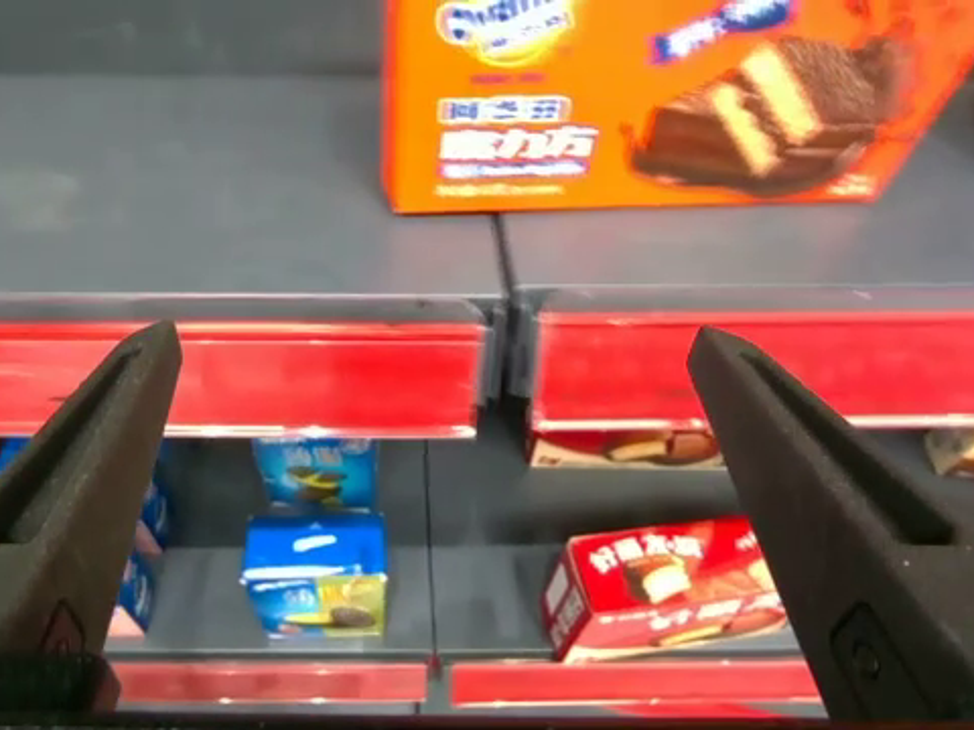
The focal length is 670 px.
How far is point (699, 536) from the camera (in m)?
0.483
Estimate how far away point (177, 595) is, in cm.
57.1
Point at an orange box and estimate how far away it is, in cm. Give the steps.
Pixel: (662, 102)
Opposite edges: (384, 107), (944, 107)
Apparent size = 944 − 384 = 560 px
Actual size ≈ 17.8 cm
Depth = focal length × actual size / apparent size = 670 × 17.8 / 560 = 21.3 cm
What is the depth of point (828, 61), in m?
0.198
